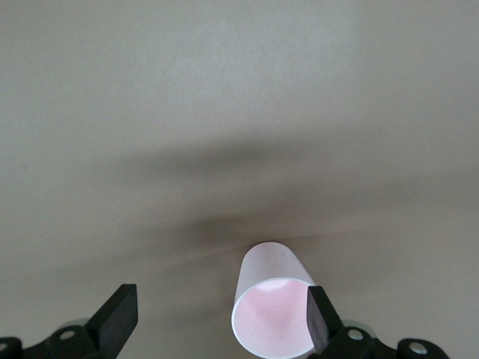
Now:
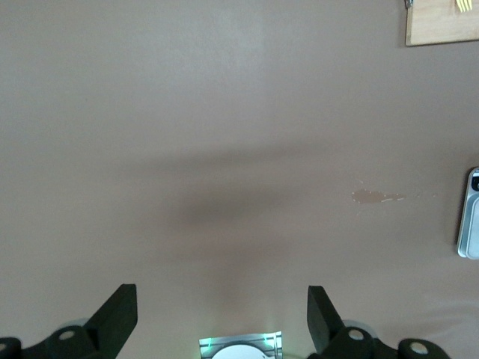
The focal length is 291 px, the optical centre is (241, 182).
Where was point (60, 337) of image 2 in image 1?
on the gripper
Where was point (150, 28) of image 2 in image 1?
[132, 20]
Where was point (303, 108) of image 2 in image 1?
[433, 150]
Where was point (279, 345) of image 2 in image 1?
out of view
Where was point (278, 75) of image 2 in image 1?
[386, 91]
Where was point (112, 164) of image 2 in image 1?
[84, 277]
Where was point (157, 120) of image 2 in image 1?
[159, 194]
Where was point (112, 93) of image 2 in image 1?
[71, 151]
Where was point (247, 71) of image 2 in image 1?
[327, 89]
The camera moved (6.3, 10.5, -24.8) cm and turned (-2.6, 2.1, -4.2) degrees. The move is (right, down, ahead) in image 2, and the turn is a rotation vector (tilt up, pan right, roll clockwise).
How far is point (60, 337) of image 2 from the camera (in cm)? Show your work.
In image 1: it moves with the camera, so can't triangulate
Depth by eye ≈ 10.2 cm
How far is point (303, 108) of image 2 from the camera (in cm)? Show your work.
In image 1: (433, 150)
Lens distortion: small
Without the rotation = (433, 150) rotated by (2.6, -2.1, 4.2) degrees = (421, 151)
Disparity in x = 421 − 303 = 118 px
Pixels from centre = 421 − 241 = 180 px
Depth = (focal length × move right − pixels from centre × move ahead) ÷ disparity = (291 × 6.3 − 180 × (-24.8)) ÷ 118 = (1833.3 − (-4464)) ÷ 118 = 6297.3 ÷ 118 = 53.4 cm
